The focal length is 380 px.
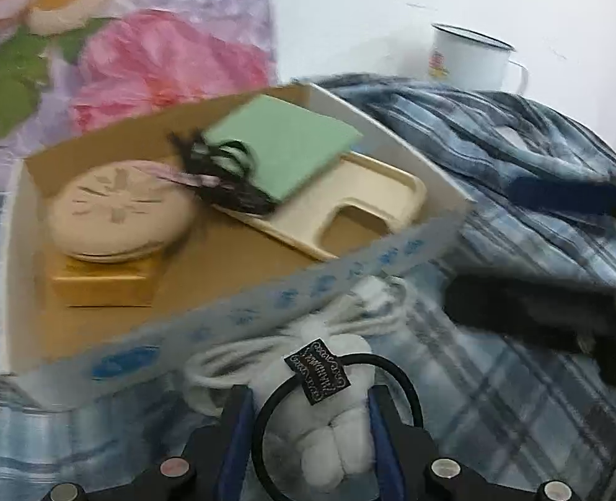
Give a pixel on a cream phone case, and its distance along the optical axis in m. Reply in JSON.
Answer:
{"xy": [354, 200], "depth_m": 0.224}

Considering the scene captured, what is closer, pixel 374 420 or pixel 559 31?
pixel 374 420

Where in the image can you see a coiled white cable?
(248,356)

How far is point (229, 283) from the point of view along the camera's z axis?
0.193 metres

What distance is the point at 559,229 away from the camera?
0.252 m

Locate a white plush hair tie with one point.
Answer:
[332, 431]

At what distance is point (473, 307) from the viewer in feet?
0.290

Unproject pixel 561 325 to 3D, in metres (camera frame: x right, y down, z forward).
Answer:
(0.055, 0.014, 0.068)

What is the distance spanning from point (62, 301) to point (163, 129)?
0.148 m

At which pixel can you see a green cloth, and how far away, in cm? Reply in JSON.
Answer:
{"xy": [286, 142], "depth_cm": 22.7}

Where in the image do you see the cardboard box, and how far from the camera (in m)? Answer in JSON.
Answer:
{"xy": [310, 276], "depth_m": 0.156}

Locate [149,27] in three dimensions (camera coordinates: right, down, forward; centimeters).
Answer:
(-12.8, -18.6, 25.4)

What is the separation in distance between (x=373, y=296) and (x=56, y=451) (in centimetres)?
16.2

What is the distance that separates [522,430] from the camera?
0.457 ft

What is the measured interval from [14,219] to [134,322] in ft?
0.321

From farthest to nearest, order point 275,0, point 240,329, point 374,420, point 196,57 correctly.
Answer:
point 275,0, point 196,57, point 240,329, point 374,420

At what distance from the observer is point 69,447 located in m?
0.122

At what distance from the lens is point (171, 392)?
14.6 centimetres

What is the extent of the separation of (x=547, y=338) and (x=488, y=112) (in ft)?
1.246

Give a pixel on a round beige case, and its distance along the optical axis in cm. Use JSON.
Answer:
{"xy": [121, 208], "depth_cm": 17.6}

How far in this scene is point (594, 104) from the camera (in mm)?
847

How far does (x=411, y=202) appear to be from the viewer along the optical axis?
21.1 centimetres

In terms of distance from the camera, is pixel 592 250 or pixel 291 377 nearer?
pixel 291 377
